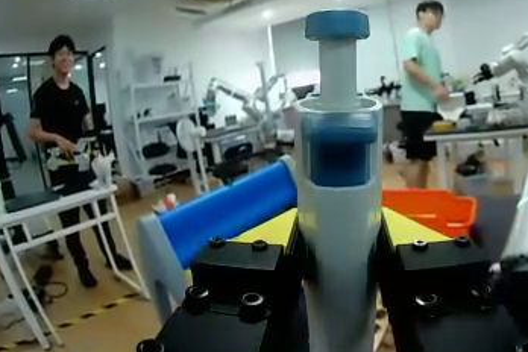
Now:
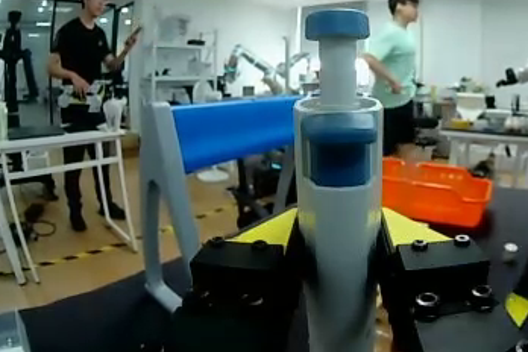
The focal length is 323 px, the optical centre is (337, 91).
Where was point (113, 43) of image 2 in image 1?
[90, 91]
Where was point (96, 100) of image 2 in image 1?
[84, 158]
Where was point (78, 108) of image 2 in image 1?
[68, 169]
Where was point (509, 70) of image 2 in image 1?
[483, 66]
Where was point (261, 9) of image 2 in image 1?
[231, 36]
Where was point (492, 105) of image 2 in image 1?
[472, 100]
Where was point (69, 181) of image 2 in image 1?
[70, 240]
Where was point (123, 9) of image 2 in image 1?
[96, 54]
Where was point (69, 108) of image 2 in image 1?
[59, 170]
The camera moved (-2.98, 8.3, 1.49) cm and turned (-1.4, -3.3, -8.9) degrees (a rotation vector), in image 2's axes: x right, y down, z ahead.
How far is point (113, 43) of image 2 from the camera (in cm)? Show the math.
Match in image 1: (90, 91)
Lens distortion: too large to triangulate
Depth by eye ≈ 475.0 cm
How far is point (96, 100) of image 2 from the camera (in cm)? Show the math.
Match in image 1: (84, 158)
Lens distortion: too large to triangulate
Depth by eye ≈ 155.9 cm
